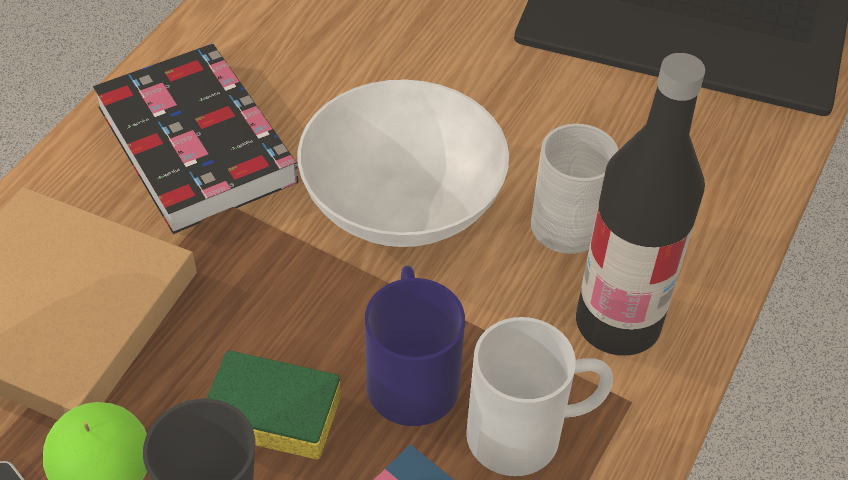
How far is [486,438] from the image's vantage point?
940 mm

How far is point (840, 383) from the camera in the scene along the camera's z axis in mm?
2026

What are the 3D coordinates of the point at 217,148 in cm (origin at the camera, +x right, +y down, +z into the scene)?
(-19.5, -8.7, 114.7)

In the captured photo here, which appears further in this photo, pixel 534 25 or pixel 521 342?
pixel 534 25

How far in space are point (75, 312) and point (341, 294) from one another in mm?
228

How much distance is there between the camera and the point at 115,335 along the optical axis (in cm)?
100.6

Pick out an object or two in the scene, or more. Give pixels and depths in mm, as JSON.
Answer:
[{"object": "book", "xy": [195, 137], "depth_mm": 1155}, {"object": "mug", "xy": [414, 332], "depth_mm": 1021}]

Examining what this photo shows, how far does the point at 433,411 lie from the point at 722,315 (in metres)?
0.28

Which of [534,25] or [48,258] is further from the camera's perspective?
[534,25]

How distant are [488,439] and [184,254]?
32.0cm

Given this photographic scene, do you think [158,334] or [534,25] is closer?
[158,334]

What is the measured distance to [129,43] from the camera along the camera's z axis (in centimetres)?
251.0

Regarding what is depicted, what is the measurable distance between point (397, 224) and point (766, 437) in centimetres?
106.6

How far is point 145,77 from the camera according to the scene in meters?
1.21

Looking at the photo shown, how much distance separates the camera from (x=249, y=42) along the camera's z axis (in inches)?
50.56

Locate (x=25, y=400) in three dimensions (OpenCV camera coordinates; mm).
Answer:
(-325, 131, 988)

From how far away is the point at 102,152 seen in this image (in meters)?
1.18

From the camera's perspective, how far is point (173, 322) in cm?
105.4
